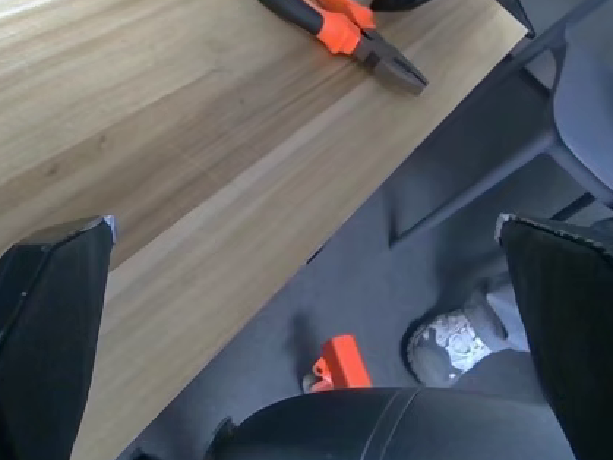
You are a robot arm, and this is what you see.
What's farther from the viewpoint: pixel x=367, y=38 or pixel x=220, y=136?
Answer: pixel x=367, y=38
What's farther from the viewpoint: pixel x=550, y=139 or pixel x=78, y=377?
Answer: pixel x=550, y=139
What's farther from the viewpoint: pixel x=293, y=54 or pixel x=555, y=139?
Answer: pixel x=555, y=139
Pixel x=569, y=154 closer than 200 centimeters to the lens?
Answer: yes
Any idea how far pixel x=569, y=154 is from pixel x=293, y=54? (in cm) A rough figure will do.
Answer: around 68 centimeters
